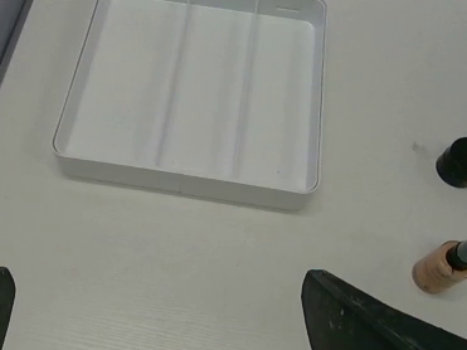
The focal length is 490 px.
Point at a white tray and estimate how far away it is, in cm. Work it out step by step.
Location: (194, 100)
Edge pixels: (75, 71), (320, 105)
Size in pixels = √((320 − 75)² + (105 − 71)²) = 247 px
Actual size ≈ 27.6 cm
Distance = focal length × actual size ÷ size in pixels = 490 × 27.6 ÷ 247 = 54.8 cm
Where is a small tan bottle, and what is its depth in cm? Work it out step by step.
Location: (451, 263)
Edge pixels: (444, 243), (464, 278)
Size in pixels = √((464 − 444)² + (278 − 243)²) = 40 px
Actual size ≈ 3.5 cm
Distance = focal length × actual size ÷ size in pixels = 490 × 3.5 ÷ 40 = 42.9 cm
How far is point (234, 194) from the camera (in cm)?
49.4
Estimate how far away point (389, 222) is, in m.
0.498
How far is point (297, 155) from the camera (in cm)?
52.4
